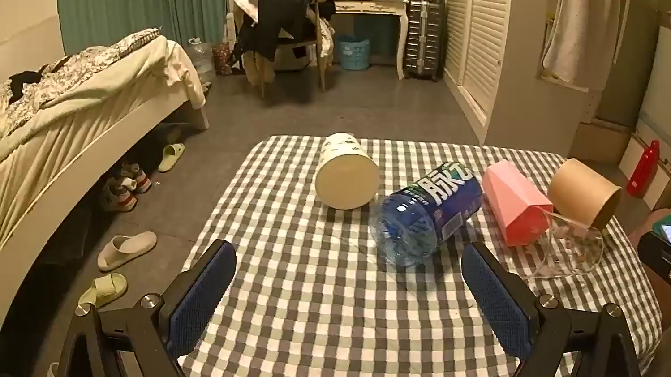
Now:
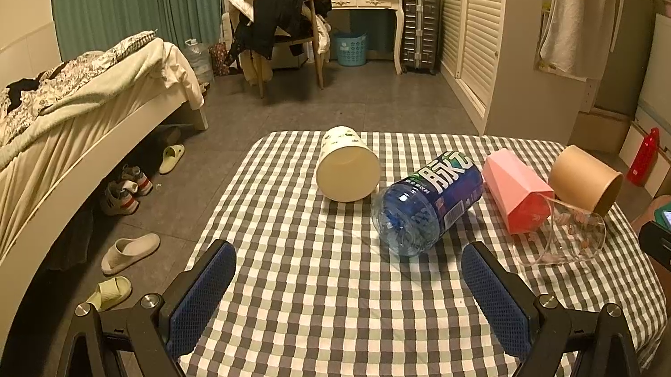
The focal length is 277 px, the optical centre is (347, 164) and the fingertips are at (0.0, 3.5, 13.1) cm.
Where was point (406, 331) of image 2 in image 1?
[400, 341]
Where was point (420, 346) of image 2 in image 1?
[413, 357]
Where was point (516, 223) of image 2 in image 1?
[514, 235]
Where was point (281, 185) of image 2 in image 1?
[280, 189]
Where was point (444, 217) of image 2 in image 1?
[442, 229]
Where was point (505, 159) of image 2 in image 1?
[505, 171]
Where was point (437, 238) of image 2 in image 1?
[434, 249]
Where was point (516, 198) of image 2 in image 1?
[514, 211]
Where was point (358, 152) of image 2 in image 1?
[358, 160]
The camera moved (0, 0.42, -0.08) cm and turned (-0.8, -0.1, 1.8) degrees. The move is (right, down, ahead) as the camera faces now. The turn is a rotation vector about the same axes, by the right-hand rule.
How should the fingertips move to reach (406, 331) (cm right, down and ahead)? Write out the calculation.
Same point in image 1: (400, 341)
Lens distortion: too large to triangulate
Estimated depth ≈ 18.9 cm
Right of the camera ≈ 4.7 cm
Down from the camera ≈ 13.4 cm
Offset = (right, down, depth) - fingertips = (4.7, 13.4, 18.9) - (0.0, 3.5, 13.1) = (4.7, 9.9, 5.8) cm
Between the fingers? no
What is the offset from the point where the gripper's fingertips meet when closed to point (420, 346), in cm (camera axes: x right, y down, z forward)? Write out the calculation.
Same point in image 1: (413, 357)
Lens distortion: too large to triangulate
Estimated depth ≈ 17.7 cm
Right of the camera ≈ 5.7 cm
Down from the camera ≈ 14.3 cm
Offset = (right, down, depth) - fingertips = (5.7, 14.3, 17.7) - (0.0, 3.5, 13.1) = (5.7, 10.8, 4.6) cm
Between the fingers? no
